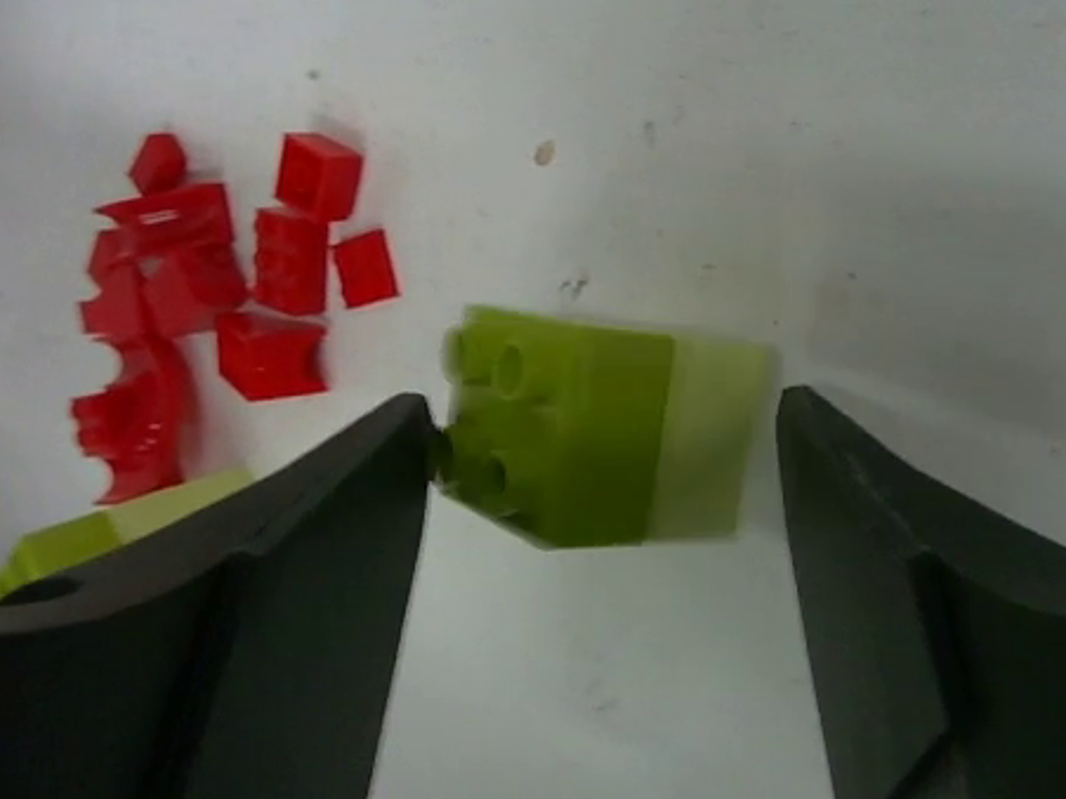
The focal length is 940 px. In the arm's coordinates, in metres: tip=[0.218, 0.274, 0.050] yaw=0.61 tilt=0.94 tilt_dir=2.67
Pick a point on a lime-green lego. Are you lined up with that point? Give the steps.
Lime-green lego: at (593, 434)
Spot straight below the gripper: (603, 409)
Offset right in the image ≈ 0.010 m
Offset up in the image ≈ 0.000 m
Image right, in the arm's axes = (cos(yaw), sin(yaw)) = (cos(0.61), sin(0.61)) = (0.820, 0.573)
Image up, in the arm's axes = (-sin(yaw), cos(yaw)) = (-0.573, 0.820)
Move = offset right × image right + offset up × image up = 0.010 × (0.820, 0.573) + 0.000 × (-0.573, 0.820) = (0.008, 0.006) m
Goal = tip + move = (0.218, 0.274) + (0.008, 0.006) = (0.226, 0.280) m
Distance to move = √(0.008² + 0.006²) = 0.010 m
Lined up (within 0.02 m)? 0.010 < 0.02, so yes
